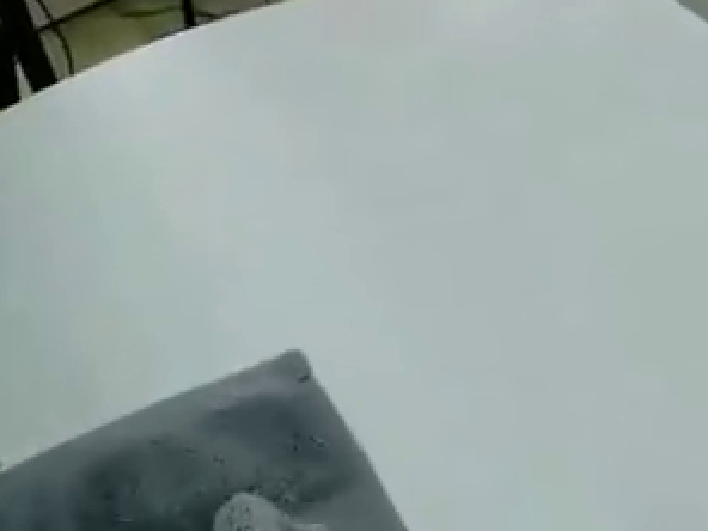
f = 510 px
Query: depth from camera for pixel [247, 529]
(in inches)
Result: 4.4 inches
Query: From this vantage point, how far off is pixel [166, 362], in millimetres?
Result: 190 millimetres
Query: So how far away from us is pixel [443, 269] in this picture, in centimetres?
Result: 22.7 centimetres
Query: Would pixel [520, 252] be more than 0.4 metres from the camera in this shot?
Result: no
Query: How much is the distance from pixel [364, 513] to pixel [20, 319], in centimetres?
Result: 17.6 centimetres
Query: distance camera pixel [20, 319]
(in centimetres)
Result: 19.7 centimetres
